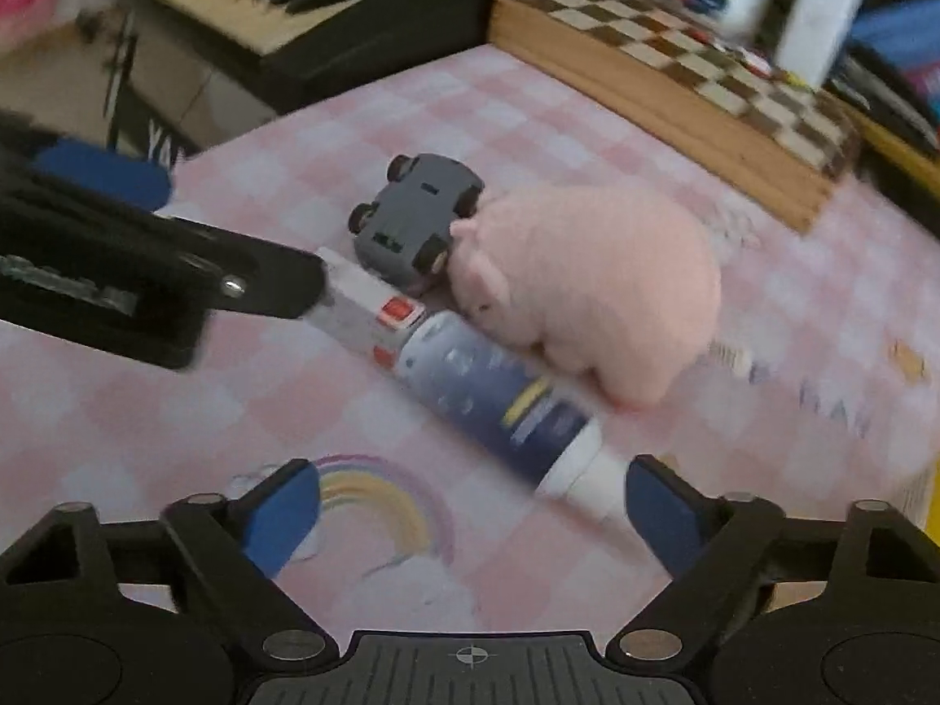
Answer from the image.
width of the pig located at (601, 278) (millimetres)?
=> 105
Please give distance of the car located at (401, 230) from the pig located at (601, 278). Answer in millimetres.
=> 84
